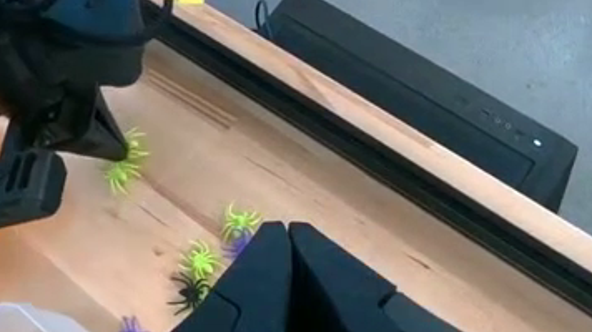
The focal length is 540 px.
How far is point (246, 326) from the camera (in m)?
0.064
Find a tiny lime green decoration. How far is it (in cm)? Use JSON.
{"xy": [122, 171], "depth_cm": 40.4}
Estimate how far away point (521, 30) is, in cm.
123.5
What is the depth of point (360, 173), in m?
0.374
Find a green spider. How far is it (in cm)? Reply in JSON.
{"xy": [200, 263], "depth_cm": 37.6}
